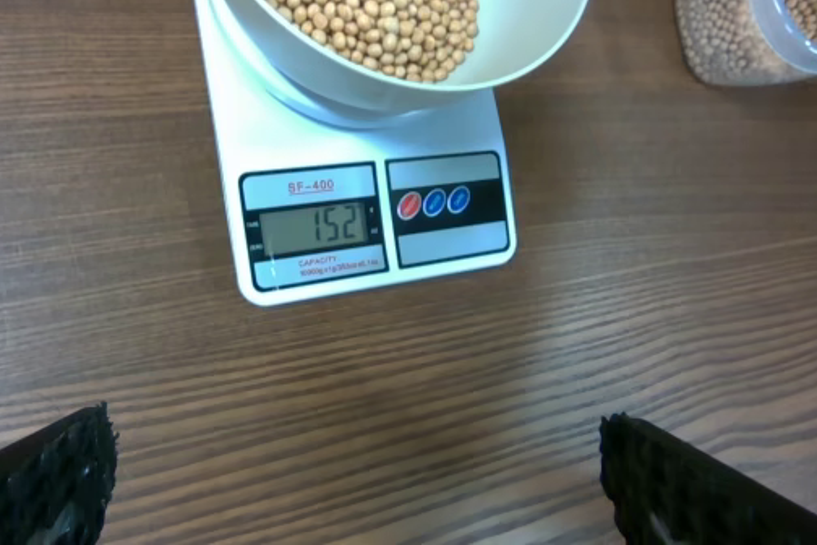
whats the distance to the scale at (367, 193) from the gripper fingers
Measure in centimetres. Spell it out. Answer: eighteen centimetres
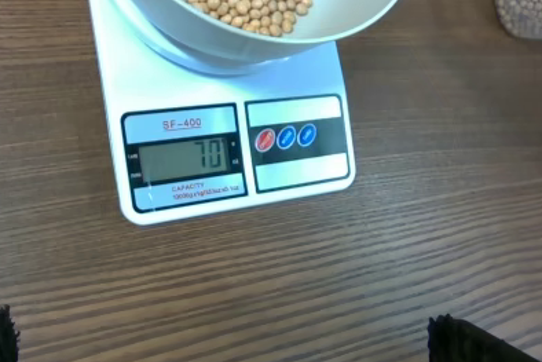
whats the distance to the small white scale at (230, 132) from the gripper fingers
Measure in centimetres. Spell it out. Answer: eighteen centimetres
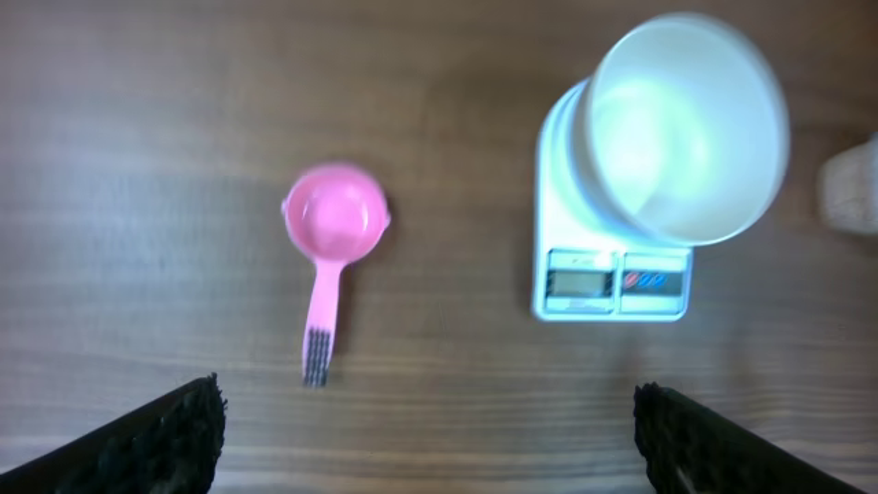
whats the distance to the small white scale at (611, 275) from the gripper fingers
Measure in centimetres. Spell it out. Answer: thirty-three centimetres
